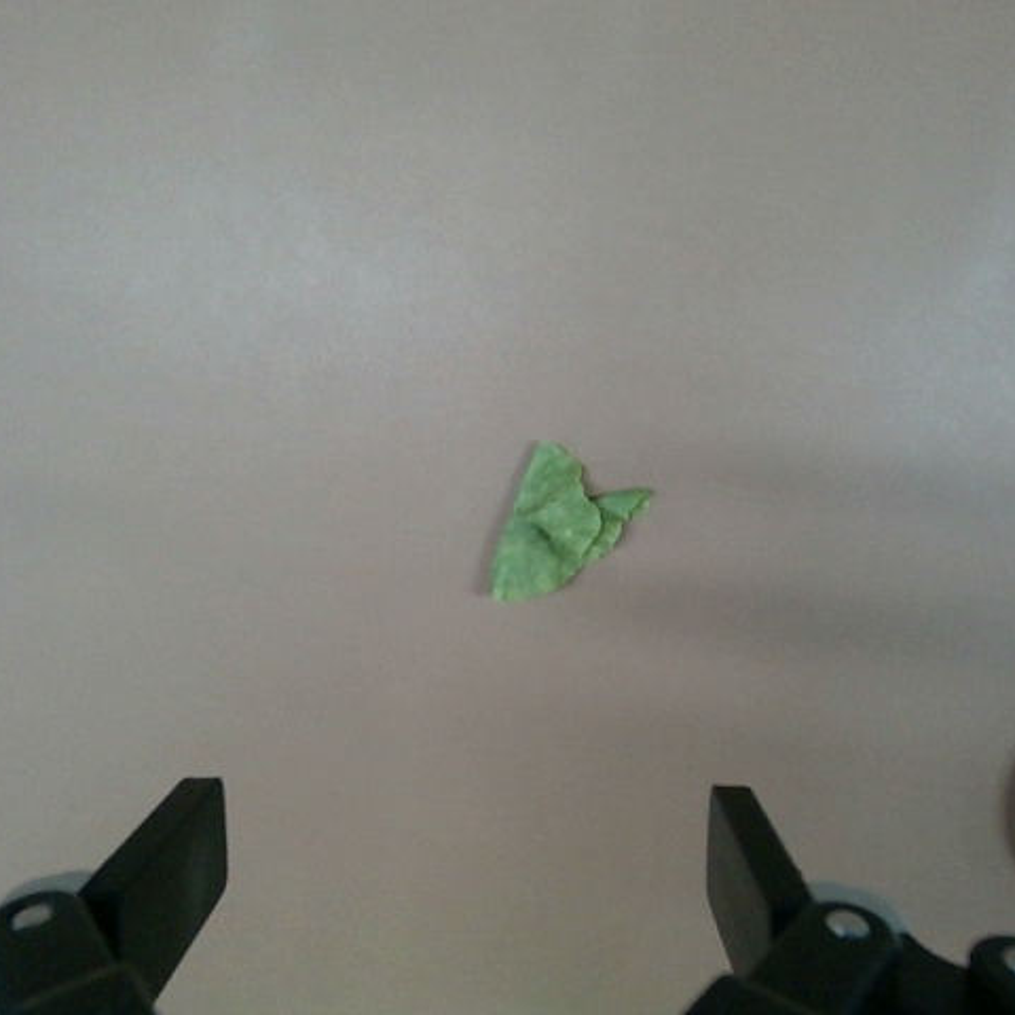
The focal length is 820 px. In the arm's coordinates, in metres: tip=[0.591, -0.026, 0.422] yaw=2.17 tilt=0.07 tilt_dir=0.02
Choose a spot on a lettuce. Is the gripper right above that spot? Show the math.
Lettuce: pixel (557, 525)
Where the gripper would land: (527, 521)
Gap right in the image ≈ 0.021 m
Gap up in the image ≈ -0.002 m
Image right, in the arm's axes = (cos(yaw), sin(yaw)) = (cos(2.17), sin(2.17)) = (-0.564, 0.826)
Image up, in the arm's axes = (-sin(yaw), cos(yaw)) = (-0.826, -0.564)
Move = gap right × image right + gap up × image up = 0.021 × (-0.564, 0.826) + (-0.002) × (-0.826, -0.564) = (-0.010, 0.018) m
New position = tip + move = (0.591, -0.026) + (-0.010, 0.018) = (0.581, -0.008) m
Length of the move = √((-0.010)² + 0.018²) = 0.021 m
Lined up (within 0.02 m)? 0.021 ≥ 0.02, so no
